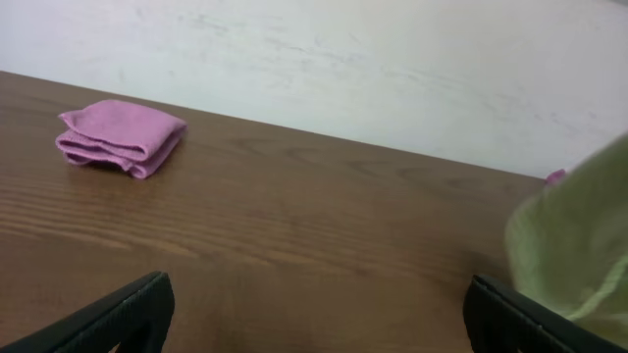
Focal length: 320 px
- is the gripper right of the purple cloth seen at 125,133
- yes
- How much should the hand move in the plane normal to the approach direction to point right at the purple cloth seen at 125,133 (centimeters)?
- left by 22.4 centimeters and down by 4.5 centimeters
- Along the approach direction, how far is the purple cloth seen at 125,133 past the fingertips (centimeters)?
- 28.3 centimeters
